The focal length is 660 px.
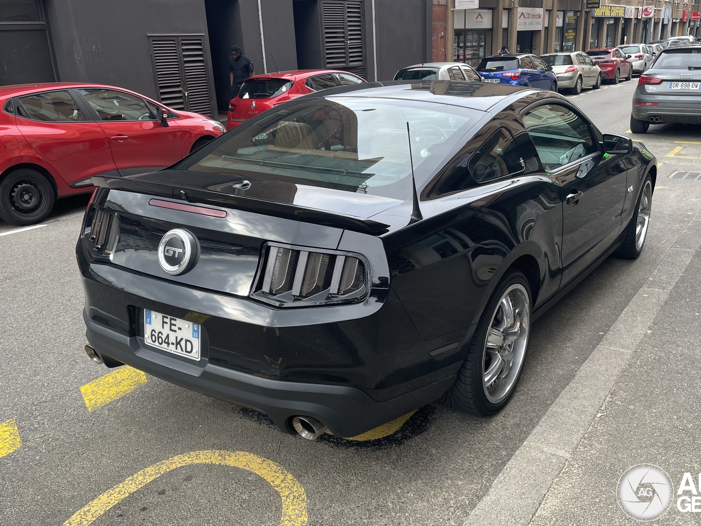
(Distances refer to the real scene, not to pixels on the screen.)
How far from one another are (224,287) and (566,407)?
1839mm

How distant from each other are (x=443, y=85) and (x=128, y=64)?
1268cm

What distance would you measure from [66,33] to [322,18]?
9.00 m

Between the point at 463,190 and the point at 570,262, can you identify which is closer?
the point at 463,190

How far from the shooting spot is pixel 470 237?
2798mm

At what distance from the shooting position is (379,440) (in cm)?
306

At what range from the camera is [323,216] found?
2386mm

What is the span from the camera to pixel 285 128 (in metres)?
3.59

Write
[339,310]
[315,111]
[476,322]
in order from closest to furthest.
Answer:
1. [339,310]
2. [476,322]
3. [315,111]

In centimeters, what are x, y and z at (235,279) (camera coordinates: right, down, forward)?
(-43, 6, 248)

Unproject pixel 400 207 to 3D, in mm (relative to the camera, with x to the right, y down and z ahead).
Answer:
(200, -220, 2621)

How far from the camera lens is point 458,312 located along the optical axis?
8.98ft

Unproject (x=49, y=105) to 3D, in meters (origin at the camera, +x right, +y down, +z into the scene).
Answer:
(-3.43, -1.80, 7.60)

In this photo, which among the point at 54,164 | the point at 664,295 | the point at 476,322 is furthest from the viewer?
the point at 54,164

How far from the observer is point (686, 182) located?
8.36m

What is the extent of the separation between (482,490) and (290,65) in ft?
59.1

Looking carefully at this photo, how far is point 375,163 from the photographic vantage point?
3061mm

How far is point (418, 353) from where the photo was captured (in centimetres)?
259

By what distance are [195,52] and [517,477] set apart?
15602 mm

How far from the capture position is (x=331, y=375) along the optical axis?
2408 millimetres

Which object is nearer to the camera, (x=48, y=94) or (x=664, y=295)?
(x=664, y=295)

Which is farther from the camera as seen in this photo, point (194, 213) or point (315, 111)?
point (315, 111)

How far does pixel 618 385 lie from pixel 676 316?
1165 mm
